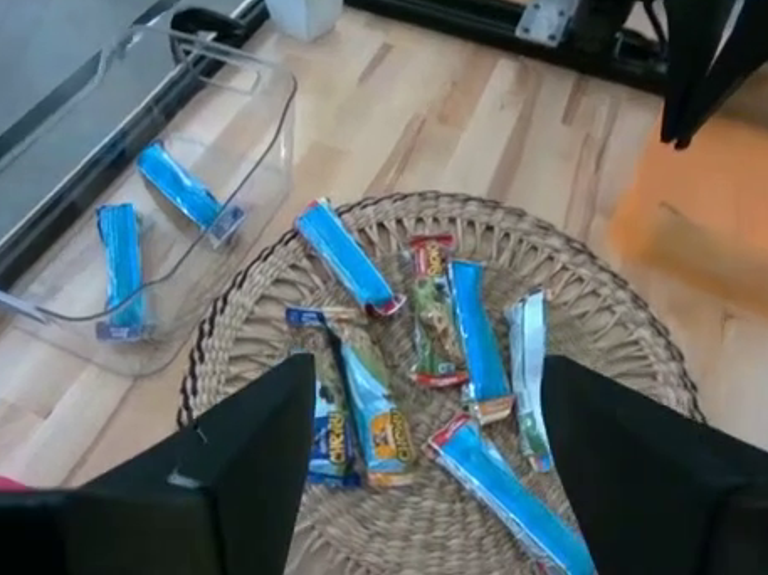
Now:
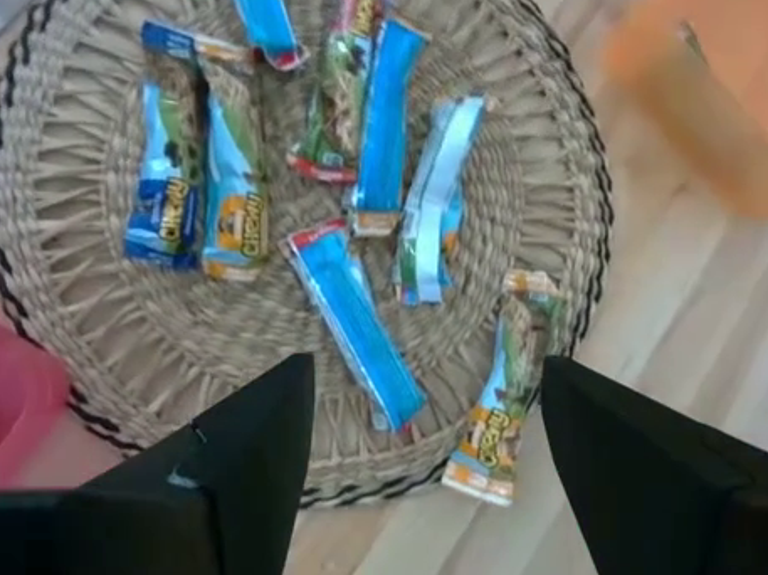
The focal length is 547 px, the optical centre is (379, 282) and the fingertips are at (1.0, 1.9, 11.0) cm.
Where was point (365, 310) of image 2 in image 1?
[515, 482]
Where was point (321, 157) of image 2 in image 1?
[437, 368]
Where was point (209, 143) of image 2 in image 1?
[349, 381]
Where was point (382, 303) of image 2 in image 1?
[523, 477]
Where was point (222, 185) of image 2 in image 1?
[367, 411]
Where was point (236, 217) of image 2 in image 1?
[386, 431]
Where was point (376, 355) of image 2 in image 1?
[541, 522]
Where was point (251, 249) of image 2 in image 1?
[404, 455]
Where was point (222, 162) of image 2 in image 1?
[364, 391]
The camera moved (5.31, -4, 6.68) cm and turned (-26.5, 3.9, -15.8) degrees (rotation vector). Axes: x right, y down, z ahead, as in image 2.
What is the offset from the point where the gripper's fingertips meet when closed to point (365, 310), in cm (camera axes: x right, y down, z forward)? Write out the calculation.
Match in image 1: (515, 482)
Lens distortion: small
Without the rotation = (515, 482) rotated by (26.5, -3.9, 15.8) degrees = (447, 245)
Parallax in x = 447 - 365 = 82 px
Pixels from centre = 447 - 379 = 68 px
Depth = (focal length × move right - pixels from centre × move ahead) / parallax = (547 × 5.31 - 68 × 6.68) / 82 = (2904.57 - 454.24) / 82 = 2450.33 / 82 = 29.9 cm
Right of the camera = (x - centre x) × depth / focal length = (365 - 379) × 29.9 / 547 = -0.8 cm
Down from the camera = (y - centre y) × depth / focal length = (310 - 282) × 29.9 / 547 = 1.5 cm
From the fingertips = (right, down, depth) - fingertips = (-0.8, 1.5, 29.9) - (1.0, 1.9, 11.0) = (-1.8, -0.4, 18.9) cm
Would closing now pinch that exact spot? no
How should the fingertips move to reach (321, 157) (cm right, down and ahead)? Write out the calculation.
Match in image 1: (437, 368)
Lens distortion: small
Without the rotation = (437, 368) rotated by (26.5, -3.9, 15.8) degrees = (410, 120)
Parallax in x = 410 - 321 = 89 px
Pixels from centre = 410 - 379 = 31 px
Depth = (focal length × move right - pixels from centre × move ahead) / parallax = (547 × 5.31 - 31 × 6.68) / 89 = (2904.57 - 207.08) / 89 = 2697.49 / 89 = 30.3 cm
Right of the camera = (x - centre x) × depth / focal length = (321 - 379) × 30.3 / 547 = -3.2 cm
Down from the camera = (y - centre y) × depth / focal length = (157 - 282) × 30.3 / 547 = -6.9 cm
From the fingertips = (right, down, depth) - fingertips = (-3.2, -6.9, 30.3) - (1.0, 1.9, 11.0) = (-4.2, -8.8, 19.3) cm
Would closing now pinch that exact spot? no
